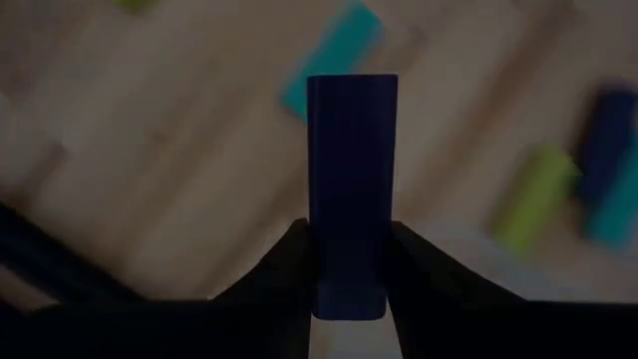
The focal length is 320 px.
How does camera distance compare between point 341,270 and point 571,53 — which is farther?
point 571,53

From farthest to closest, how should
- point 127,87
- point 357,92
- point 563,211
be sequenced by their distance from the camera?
point 563,211 → point 127,87 → point 357,92

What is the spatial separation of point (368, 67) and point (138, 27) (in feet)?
0.484

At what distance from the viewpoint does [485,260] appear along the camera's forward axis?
226 mm

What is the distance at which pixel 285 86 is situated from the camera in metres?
0.209

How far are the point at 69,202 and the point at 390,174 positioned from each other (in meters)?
0.220

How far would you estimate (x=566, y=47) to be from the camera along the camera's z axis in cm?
21.6

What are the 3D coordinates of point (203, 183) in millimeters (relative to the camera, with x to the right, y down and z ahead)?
(-77, 1, 213)

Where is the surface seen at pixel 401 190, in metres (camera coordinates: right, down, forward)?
(0.054, 0.006, 0.220)

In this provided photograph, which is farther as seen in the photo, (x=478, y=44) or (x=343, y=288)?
(x=478, y=44)

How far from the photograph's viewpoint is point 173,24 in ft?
0.661

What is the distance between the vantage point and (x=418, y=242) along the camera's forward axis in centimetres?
8.7

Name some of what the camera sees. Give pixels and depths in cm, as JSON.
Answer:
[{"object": "purple block", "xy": [351, 171], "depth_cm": 8.7}]

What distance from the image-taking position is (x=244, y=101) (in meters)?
0.209

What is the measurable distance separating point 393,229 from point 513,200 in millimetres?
163

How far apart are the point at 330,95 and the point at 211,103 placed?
0.485ft

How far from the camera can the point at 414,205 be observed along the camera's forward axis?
0.222 meters

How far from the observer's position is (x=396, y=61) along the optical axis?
0.693 ft
